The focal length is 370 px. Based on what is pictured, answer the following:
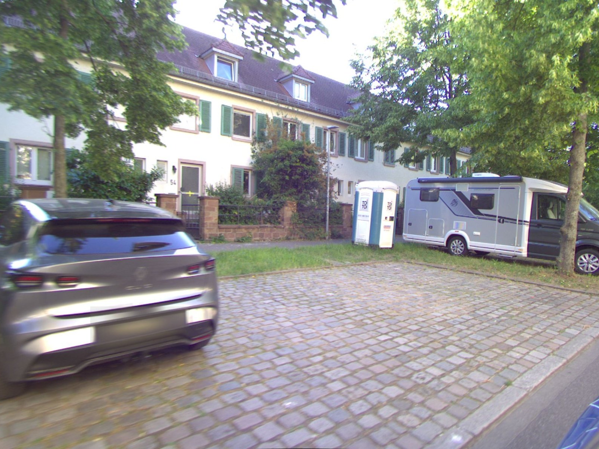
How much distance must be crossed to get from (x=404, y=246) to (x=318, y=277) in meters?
6.43

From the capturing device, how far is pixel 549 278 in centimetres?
836

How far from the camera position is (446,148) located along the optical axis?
1462 cm

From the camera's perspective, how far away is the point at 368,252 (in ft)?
38.3

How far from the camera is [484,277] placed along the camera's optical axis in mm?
8347

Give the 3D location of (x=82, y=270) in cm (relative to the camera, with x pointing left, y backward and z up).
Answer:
(152, -263, -31)

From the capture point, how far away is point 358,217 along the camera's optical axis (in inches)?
502

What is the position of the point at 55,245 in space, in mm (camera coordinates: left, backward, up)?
(1762, -2705, -144)

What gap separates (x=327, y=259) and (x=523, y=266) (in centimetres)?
531

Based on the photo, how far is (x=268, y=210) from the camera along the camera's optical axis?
14.6 meters

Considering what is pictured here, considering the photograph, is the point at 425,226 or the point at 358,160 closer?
the point at 425,226

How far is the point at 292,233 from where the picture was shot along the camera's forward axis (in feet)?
48.9

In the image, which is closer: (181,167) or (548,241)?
(548,241)

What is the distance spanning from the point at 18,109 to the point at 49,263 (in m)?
3.54

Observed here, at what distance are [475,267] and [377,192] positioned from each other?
12.6 feet

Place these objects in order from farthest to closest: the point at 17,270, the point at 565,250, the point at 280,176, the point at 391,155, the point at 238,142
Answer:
1. the point at 391,155
2. the point at 238,142
3. the point at 280,176
4. the point at 565,250
5. the point at 17,270

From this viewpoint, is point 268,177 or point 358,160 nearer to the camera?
point 268,177

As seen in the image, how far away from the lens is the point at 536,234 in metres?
10.6

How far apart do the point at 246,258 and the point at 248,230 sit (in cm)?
465

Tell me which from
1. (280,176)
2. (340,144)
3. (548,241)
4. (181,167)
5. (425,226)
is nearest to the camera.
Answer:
(548,241)

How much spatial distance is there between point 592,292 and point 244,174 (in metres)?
16.3

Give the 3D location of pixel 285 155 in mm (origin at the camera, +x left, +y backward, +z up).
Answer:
(564, -14698, 2639)

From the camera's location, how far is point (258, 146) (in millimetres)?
18452
